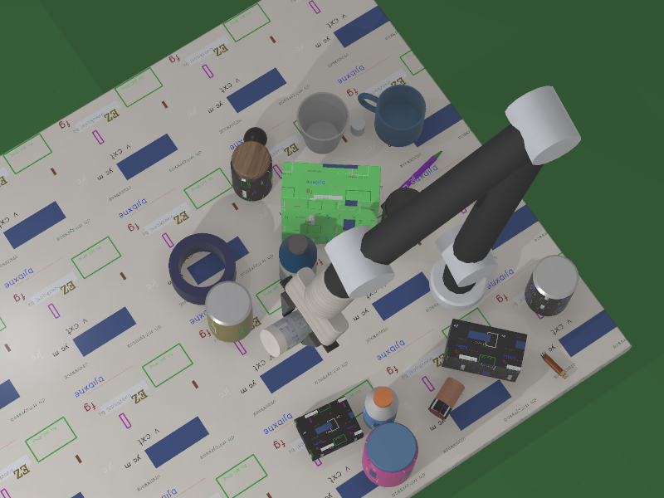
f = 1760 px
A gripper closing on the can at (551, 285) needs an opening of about 0.2 ft.
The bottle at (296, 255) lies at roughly 9.1 ft from the camera.
